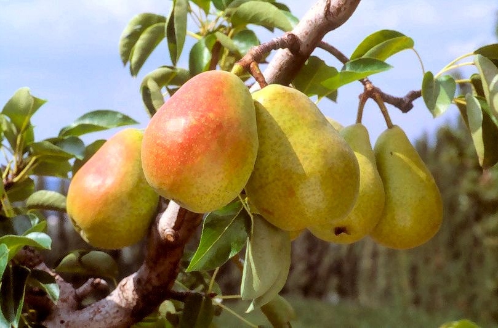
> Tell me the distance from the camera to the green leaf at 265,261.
~58.8 cm.
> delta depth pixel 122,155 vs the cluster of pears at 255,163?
~14.6 cm.
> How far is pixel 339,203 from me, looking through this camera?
~57.5 cm.
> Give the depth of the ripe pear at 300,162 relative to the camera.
~56.4 cm.
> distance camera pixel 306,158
~56.5 cm.
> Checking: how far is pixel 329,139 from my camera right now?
~57.7 cm.
